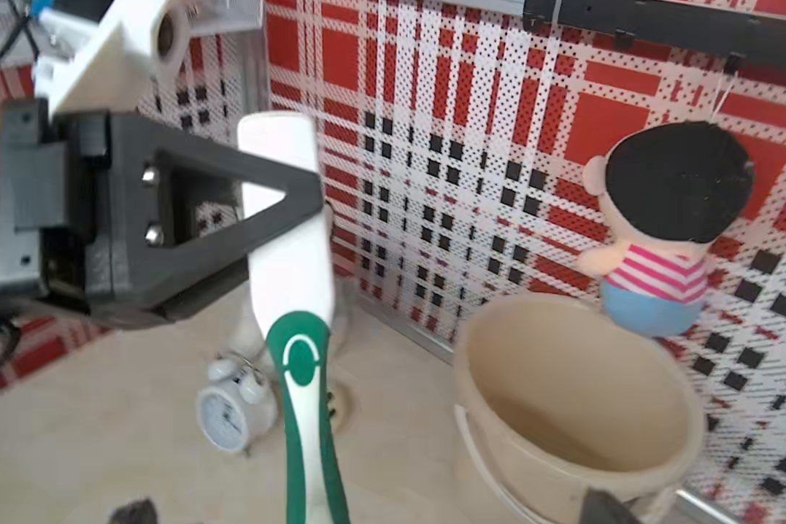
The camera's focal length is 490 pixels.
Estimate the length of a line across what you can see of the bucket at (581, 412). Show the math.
Actual span ≈ 20.4 cm
Edges: (458, 429), (704, 426)
Apparent span = √((704 - 458)² + (429 - 426)²) = 246 px
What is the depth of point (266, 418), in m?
0.559
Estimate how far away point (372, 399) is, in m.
0.650
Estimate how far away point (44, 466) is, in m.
0.550
